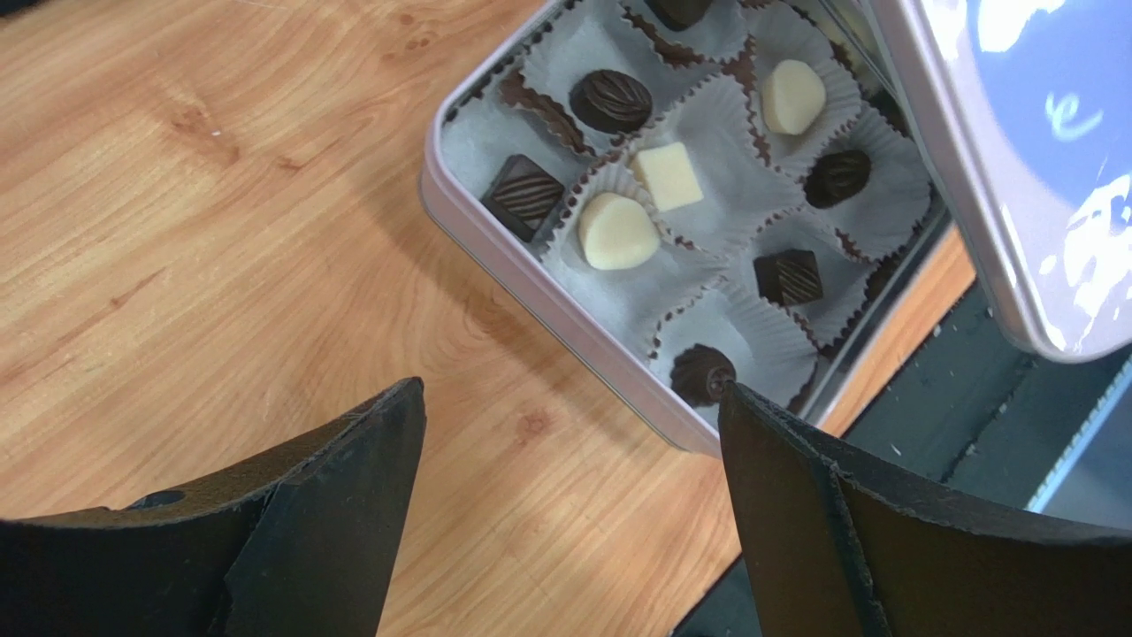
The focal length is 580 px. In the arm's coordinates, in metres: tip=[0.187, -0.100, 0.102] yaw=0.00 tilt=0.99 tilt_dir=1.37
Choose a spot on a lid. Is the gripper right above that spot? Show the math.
Lid: pixel (1008, 67)
Where the gripper would land: (504, 386)
Error right in the picture ≈ 0.101 m
Error up in the picture ≈ 0.084 m
Picture right, in the arm's axes = (cos(yaw), sin(yaw)) = (cos(0.00), sin(0.00)) = (1.000, 0.000)
Picture up, in the arm's axes = (-sin(yaw), cos(yaw)) = (0.000, 1.000)
Move = error right * picture right + error up * picture up = 0.101 * (1.000, 0.000) + 0.084 * (0.000, 1.000) = (0.101, 0.084) m
New position = tip + move = (0.187, -0.100) + (0.101, 0.084) = (0.288, -0.016) m
Distance to move = sqrt(0.101^2 + 0.084^2) = 0.131 m
Lined up (within 0.02 m)? 0.131 >= 0.02, so no
